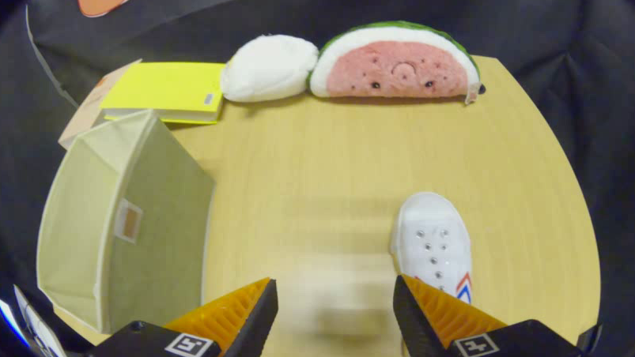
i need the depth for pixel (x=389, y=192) approximately 0.315 metres
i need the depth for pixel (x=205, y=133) approximately 0.428 metres
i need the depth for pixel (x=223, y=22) approximately 0.503 metres
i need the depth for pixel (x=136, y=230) approximately 0.191 metres
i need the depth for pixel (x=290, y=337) approximately 0.226 metres
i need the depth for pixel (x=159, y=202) approximately 0.232 metres
